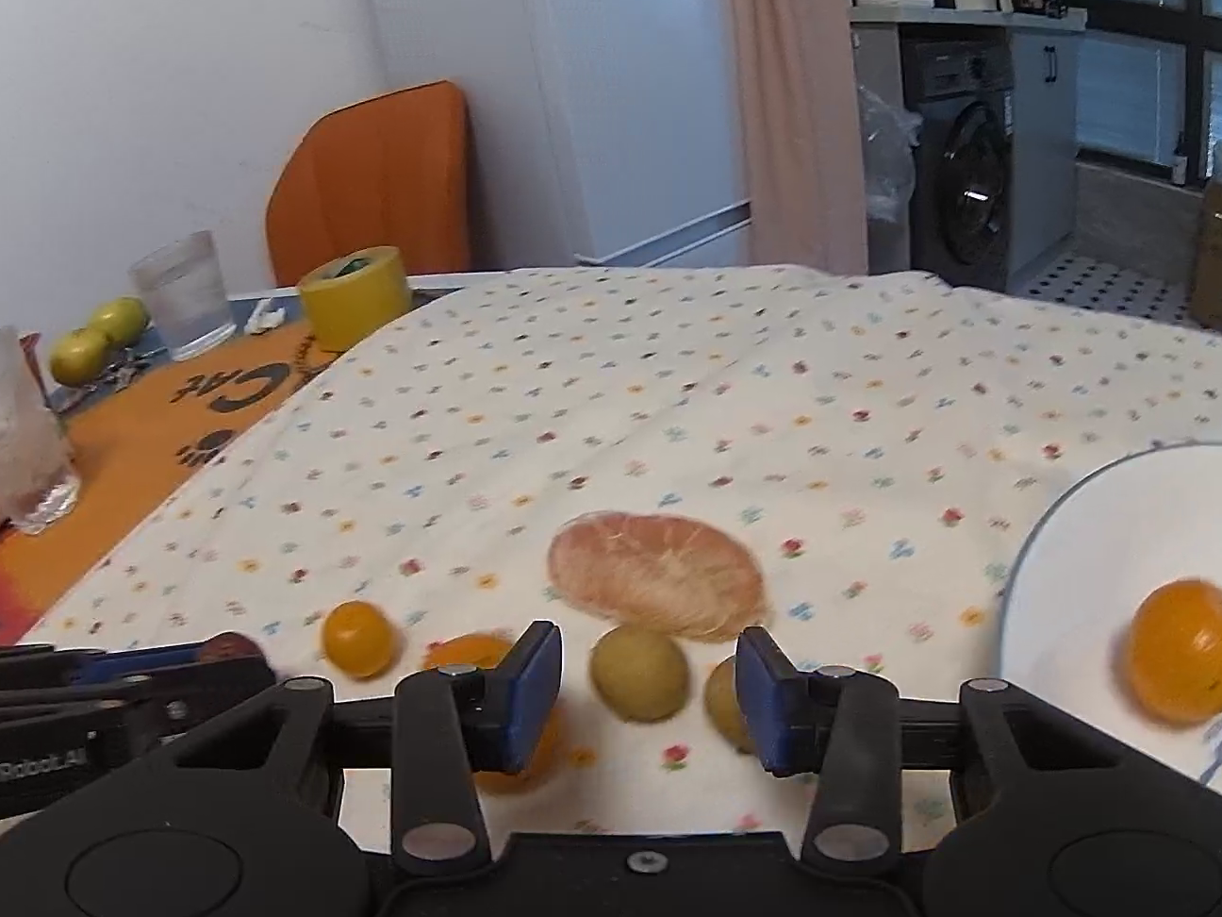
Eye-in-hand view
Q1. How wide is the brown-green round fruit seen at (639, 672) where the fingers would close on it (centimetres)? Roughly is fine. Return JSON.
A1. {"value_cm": 3}

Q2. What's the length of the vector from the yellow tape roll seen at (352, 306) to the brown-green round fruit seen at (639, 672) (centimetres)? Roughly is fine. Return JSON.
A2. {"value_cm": 37}

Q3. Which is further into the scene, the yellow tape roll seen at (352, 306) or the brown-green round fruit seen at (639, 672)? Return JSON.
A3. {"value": "yellow tape roll"}

